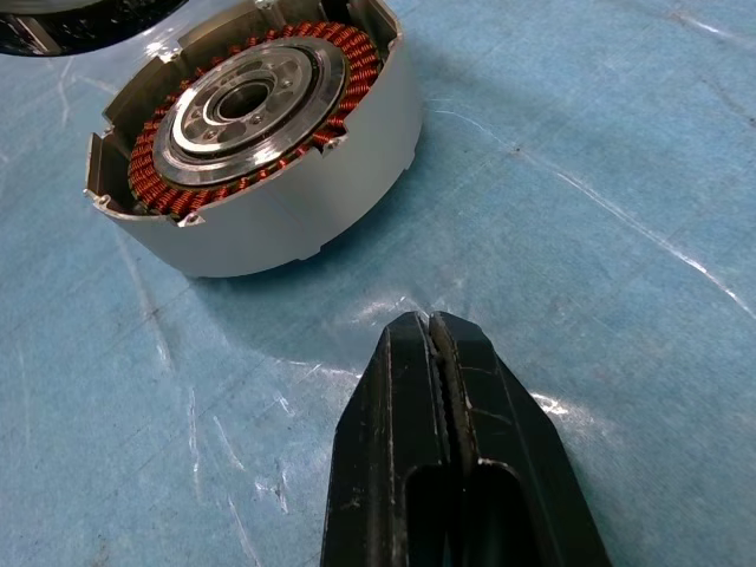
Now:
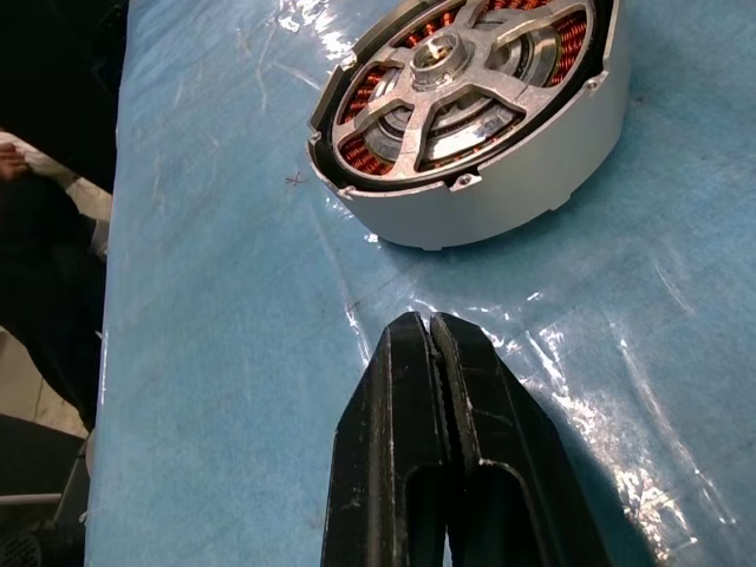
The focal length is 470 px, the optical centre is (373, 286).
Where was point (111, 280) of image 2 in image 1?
out of view
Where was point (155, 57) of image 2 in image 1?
out of view
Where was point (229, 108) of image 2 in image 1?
[24, 121]
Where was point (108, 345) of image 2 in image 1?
out of view
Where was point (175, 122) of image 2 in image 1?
out of view
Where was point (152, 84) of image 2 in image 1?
out of view
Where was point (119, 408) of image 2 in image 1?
out of view
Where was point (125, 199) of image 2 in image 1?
out of view
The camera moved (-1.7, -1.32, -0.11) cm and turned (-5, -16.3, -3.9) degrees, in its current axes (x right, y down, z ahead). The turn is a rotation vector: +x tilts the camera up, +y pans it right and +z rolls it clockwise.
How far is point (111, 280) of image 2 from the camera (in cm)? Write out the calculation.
In image 1: out of view, so can't triangulate
Depth ≈ 25.2 cm
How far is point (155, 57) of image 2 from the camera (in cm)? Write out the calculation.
In image 1: out of view, so can't triangulate
Depth ≈ 40.5 cm
